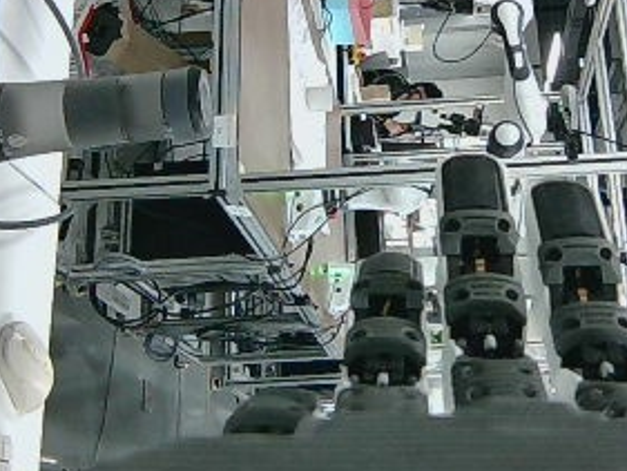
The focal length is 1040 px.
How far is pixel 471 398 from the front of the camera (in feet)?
0.745

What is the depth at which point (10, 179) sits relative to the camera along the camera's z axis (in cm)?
110.7

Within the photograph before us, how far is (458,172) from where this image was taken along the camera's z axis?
0.248 metres

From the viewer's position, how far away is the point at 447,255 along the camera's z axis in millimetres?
244

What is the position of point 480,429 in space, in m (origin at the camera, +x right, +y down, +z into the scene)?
(0.020, 0.023, 0.123)

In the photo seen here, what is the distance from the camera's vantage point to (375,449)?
115 millimetres

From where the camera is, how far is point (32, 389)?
1.095m

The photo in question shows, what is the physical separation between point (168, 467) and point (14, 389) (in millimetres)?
1018

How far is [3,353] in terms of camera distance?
1068mm

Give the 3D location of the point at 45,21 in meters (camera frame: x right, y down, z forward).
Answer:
(-0.308, -0.247, 1.199)

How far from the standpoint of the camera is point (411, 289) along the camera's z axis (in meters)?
0.248

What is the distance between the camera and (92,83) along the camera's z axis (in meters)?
1.035

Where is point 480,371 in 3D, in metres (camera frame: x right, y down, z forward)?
(0.038, 0.031, 0.237)

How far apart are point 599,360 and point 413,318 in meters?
0.044
